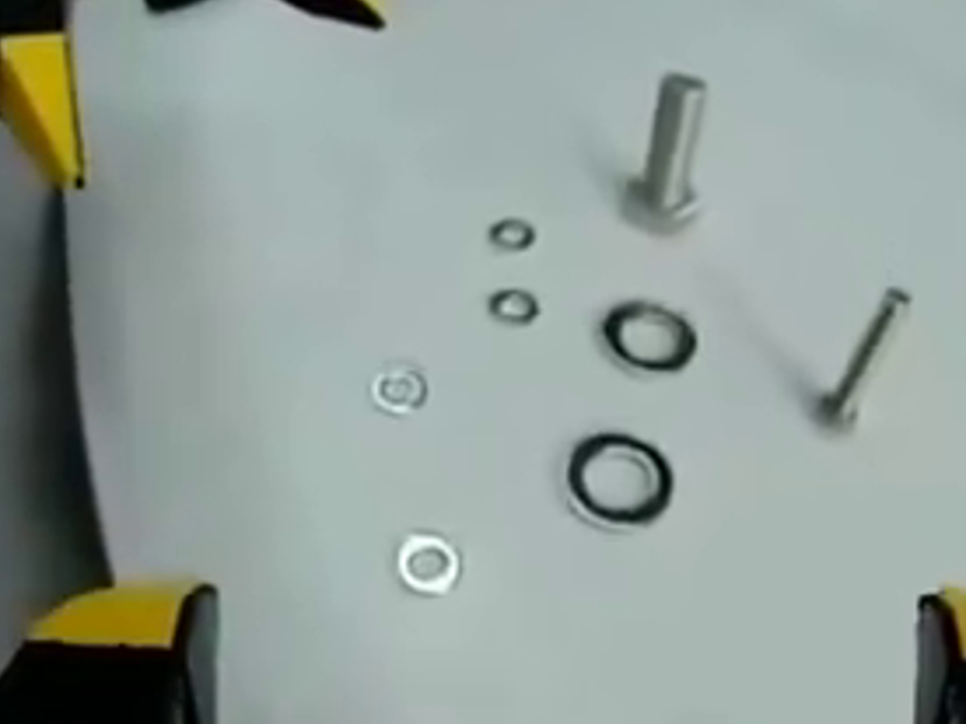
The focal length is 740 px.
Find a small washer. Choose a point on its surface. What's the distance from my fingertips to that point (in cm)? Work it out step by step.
Where the fingertips would meet: pixel (560, 614), depth ≈ 12.5 cm
Small washer: pixel (638, 320), depth ≈ 27.5 cm
Forward = object depth - fingertip depth = 27.5 - 12.5 = 15.0 cm
Right of the fingertips ≈ 3.3 cm
Down from the fingertips ≈ -4.5 cm
Straight-line distance = sqrt(forward^2 + right^2 + down^2) = sqrt(15.0^2 + 3.3^2 + (-4.5)^2) = 16.0 cm
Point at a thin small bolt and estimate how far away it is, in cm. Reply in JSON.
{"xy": [841, 407], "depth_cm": 23.9}
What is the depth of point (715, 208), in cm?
33.1
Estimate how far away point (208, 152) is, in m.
0.341
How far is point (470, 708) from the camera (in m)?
0.168
